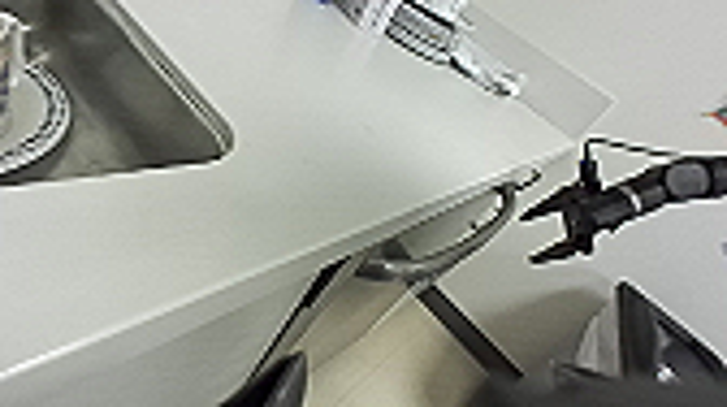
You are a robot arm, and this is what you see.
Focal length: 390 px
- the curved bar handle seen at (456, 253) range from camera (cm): 55
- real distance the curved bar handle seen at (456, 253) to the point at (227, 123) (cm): 35
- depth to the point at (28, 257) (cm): 19
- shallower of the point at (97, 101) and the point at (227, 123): point at (227, 123)
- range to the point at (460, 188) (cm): 52
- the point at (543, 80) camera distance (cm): 128
